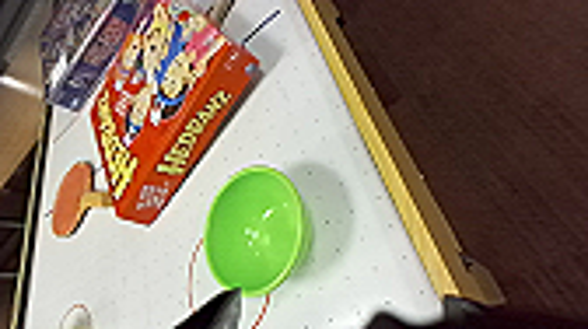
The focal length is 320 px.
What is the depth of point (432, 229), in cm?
23.2
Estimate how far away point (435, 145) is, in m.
1.036
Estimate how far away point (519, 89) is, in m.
0.937
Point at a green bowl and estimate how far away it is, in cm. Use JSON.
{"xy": [257, 236], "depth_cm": 32.1}
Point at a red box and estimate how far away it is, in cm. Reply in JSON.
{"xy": [183, 71], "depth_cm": 38.2}
